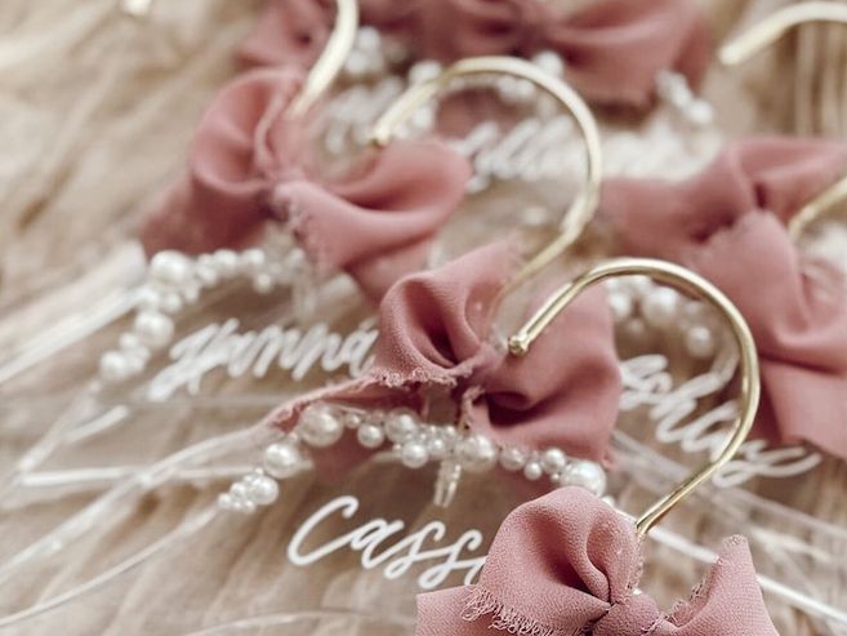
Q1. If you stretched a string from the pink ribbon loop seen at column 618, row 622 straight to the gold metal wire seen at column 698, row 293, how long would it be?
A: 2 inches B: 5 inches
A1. B: 5 inches

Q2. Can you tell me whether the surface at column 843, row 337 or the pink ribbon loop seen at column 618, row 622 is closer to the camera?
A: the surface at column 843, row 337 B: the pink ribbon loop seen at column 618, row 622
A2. B: the pink ribbon loop seen at column 618, row 622

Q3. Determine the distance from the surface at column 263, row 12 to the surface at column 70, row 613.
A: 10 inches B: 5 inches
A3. A: 10 inches

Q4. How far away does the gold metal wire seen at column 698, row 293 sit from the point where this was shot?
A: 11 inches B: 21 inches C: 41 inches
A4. B: 21 inches

